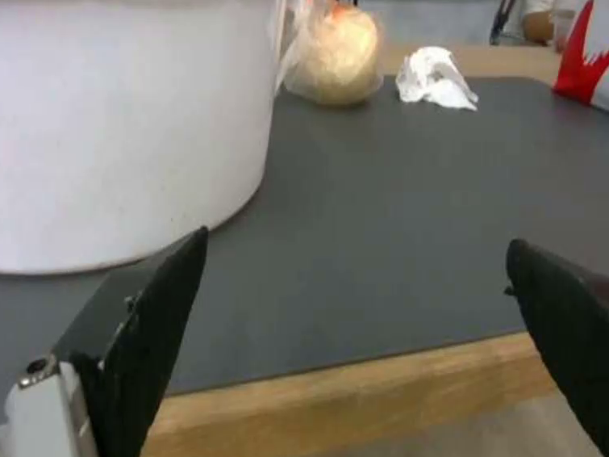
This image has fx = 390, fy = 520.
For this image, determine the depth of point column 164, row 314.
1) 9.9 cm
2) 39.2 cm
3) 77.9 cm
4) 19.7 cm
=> 1
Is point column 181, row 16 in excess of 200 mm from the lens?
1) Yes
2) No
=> 2
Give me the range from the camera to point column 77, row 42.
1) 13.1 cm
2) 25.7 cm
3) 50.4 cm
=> 1
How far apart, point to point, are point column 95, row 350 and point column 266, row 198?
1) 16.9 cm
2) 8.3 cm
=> 1
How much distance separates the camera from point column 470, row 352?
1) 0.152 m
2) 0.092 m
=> 1
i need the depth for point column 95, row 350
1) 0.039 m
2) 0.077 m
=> 2
